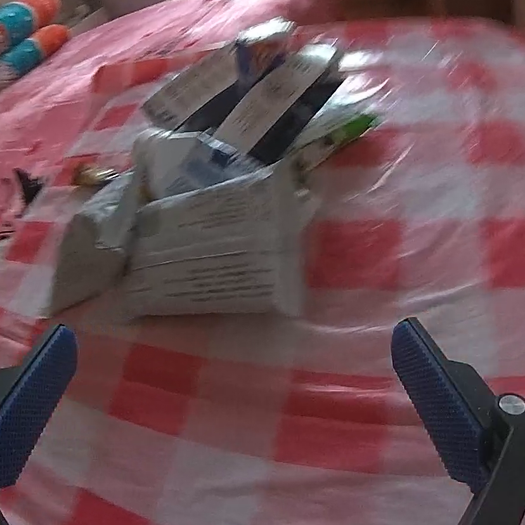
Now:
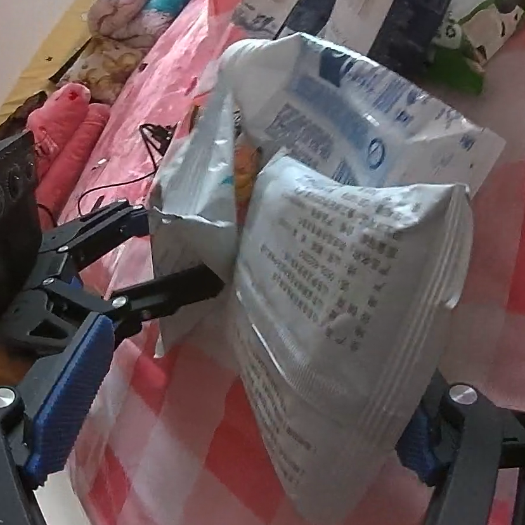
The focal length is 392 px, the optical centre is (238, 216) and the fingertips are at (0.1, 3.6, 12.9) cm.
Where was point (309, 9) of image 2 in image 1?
[201, 116]
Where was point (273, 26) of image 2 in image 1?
[175, 121]
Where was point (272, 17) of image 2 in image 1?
[176, 115]
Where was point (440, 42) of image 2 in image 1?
[285, 156]
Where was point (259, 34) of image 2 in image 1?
[161, 124]
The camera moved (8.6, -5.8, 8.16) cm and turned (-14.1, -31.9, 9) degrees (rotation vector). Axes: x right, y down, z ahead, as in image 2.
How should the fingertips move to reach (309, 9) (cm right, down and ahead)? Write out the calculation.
Match in image 1: (201, 116)
Lens distortion: too large to triangulate
Depth ≈ 24.3 cm
Right of the camera ≈ 5.0 cm
Down from the camera ≈ -14.5 cm
From the fingertips = (right, down, depth) - fingertips = (5.0, -14.5, 24.3) - (0.1, 3.6, 12.9) = (4.9, -18.1, 11.4) cm
Between the fingers? no
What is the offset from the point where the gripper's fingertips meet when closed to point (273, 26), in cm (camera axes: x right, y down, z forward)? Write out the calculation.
Match in image 1: (175, 121)
Lens distortion: too large to triangulate
Depth ≈ 26.1 cm
Right of the camera ≈ 2.6 cm
Down from the camera ≈ -13.9 cm
From the fingertips = (right, down, depth) - fingertips = (2.6, -13.9, 26.1) - (0.1, 3.6, 12.9) = (2.5, -17.5, 13.2) cm
Between the fingers? no
